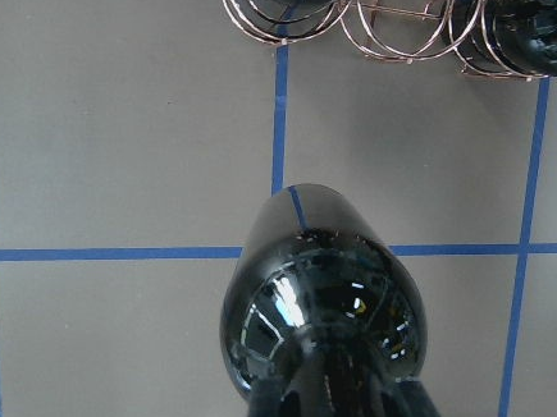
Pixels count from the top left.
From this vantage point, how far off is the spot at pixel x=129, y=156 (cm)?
I'd say 49.7 centimetres.
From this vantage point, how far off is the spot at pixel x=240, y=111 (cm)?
I'd say 49.8 centimetres.
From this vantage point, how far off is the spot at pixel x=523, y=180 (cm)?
I'd say 54.1 centimetres.
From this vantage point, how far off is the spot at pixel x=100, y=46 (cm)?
I'd say 47.3 centimetres.
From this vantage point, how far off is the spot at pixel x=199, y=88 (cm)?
I'd say 49.0 centimetres.
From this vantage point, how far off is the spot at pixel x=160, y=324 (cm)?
I'd say 53.5 centimetres.
